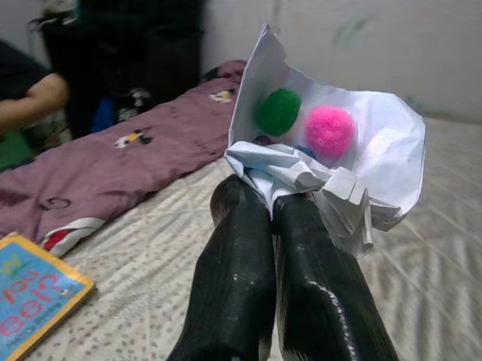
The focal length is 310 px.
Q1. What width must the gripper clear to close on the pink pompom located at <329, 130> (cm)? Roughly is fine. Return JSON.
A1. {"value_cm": 2}

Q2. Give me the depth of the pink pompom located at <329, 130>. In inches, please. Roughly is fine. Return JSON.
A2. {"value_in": 5}

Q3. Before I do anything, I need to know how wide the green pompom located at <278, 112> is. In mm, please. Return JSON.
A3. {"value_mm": 16}

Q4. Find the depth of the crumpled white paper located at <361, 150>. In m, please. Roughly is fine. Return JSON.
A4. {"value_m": 0.13}

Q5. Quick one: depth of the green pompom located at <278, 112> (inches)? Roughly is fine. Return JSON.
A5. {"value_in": 5}

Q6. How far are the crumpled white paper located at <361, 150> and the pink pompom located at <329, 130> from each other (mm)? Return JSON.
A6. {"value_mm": 19}

